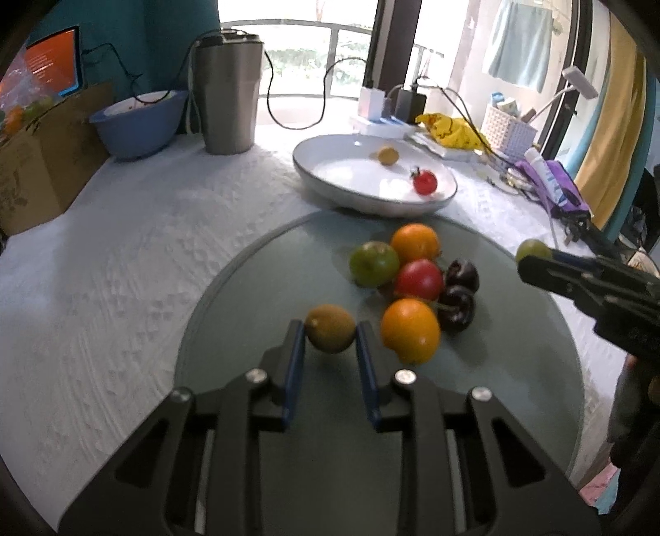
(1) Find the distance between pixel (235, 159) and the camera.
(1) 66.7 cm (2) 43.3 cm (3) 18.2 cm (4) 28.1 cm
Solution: 4
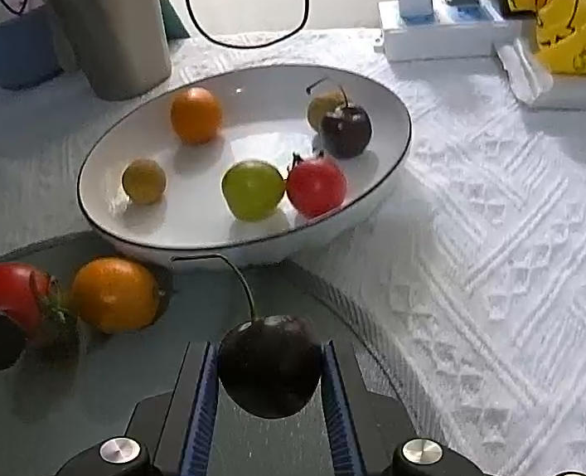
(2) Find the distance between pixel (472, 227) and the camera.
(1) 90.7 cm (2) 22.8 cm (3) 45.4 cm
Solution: 2
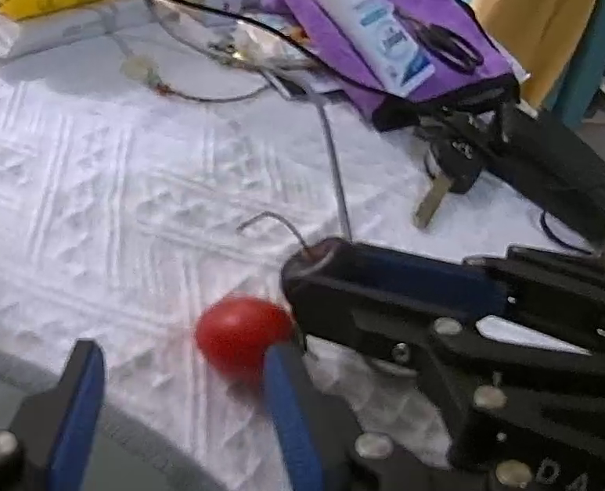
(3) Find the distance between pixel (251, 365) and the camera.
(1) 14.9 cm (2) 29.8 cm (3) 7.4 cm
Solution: 1
